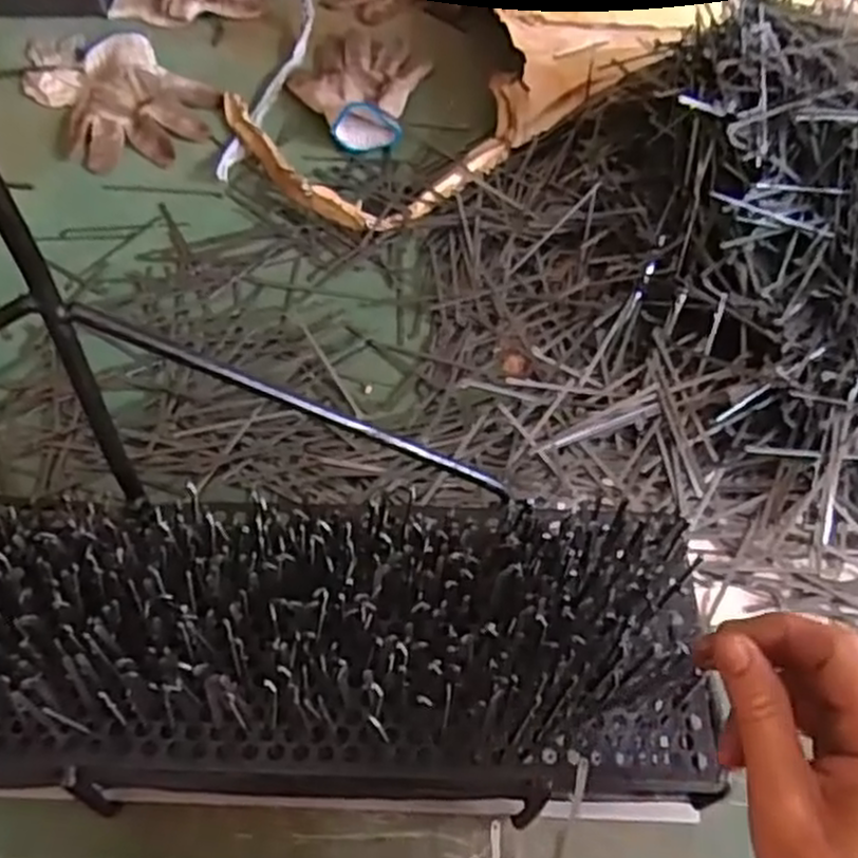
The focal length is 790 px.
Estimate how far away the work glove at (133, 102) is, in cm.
78.1
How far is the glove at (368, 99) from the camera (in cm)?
79.9
